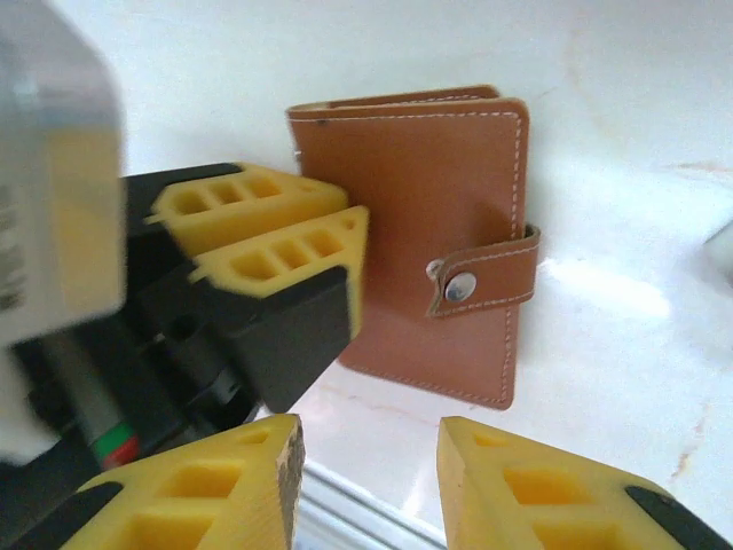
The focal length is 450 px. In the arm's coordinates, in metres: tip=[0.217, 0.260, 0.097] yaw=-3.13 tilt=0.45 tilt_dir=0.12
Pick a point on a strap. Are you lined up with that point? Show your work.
Strap: at (485, 277)
Where the gripper would land: (441, 317)
Offset right in the image ≈ 0.009 m
Offset up in the image ≈ 0.011 m
Image right, in the arm's axes = (cos(yaw), sin(yaw)) = (cos(-3.13), sin(-3.13)) = (-1.000, -0.012)
Image up, in the arm's axes = (-sin(yaw), cos(yaw)) = (0.012, -1.000)
Move = offset right * image right + offset up * image up = 0.009 * (-1.000, -0.012) + 0.011 * (0.012, -1.000) = (-0.009, -0.011) m
Target = tip + move = (0.217, 0.260) + (-0.009, -0.011) = (0.208, 0.249) m
Distance to move = sqrt((-0.009)^2 + (-0.011)^2) = 0.014 m
Lined up (within 0.02 m)? 0.014 < 0.02, so yes
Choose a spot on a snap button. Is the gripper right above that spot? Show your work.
Snap button: at (459, 289)
Where the gripper would land: (441, 317)
Offset right in the image ≈ 0.004 m
Offset up in the image ≈ 0.009 m
Image right, in the arm's axes = (cos(yaw), sin(yaw)) = (cos(-3.13), sin(-3.13)) = (-1.000, -0.012)
Image up, in the arm's axes = (-sin(yaw), cos(yaw)) = (0.012, -1.000)
Move = offset right * image right + offset up * image up = 0.004 * (-1.000, -0.012) + 0.009 * (0.012, -1.000) = (-0.004, -0.009) m
Target = tip + move = (0.217, 0.260) + (-0.004, -0.009) = (0.213, 0.251) m
Distance to move = sqrt((-0.004)^2 + (-0.009)^2) = 0.010 m
Lined up (within 0.02 m)? 0.010 < 0.02, so yes
